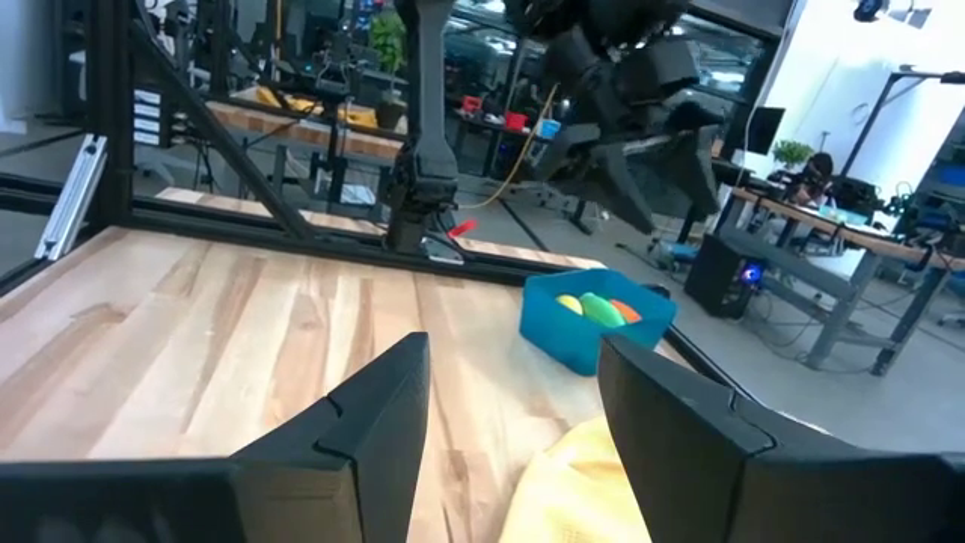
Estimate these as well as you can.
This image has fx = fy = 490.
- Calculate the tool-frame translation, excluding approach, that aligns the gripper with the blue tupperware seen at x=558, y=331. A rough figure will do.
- right 8 cm, down 20 cm
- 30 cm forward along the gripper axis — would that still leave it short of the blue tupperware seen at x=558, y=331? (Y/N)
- Y
